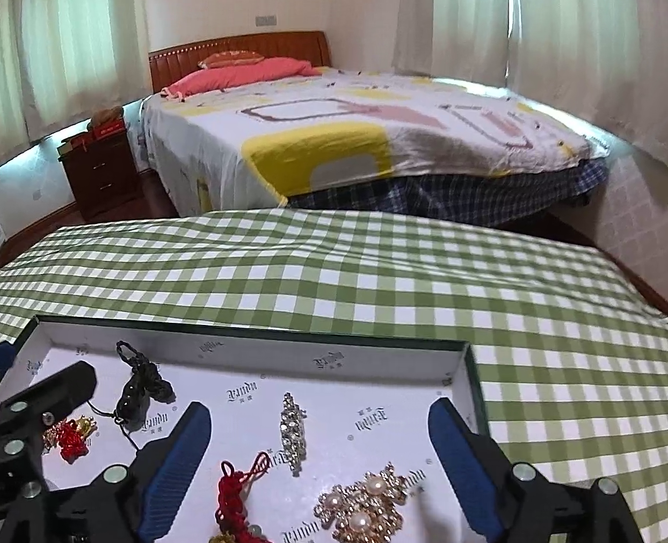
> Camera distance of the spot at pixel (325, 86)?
approx. 1060 mm
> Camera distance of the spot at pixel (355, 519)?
approx. 108 mm
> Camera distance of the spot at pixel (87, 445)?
approx. 142 mm
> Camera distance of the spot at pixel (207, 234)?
approx. 354 mm
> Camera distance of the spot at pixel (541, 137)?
approx. 819 mm
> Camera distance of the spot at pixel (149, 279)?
approx. 279 mm
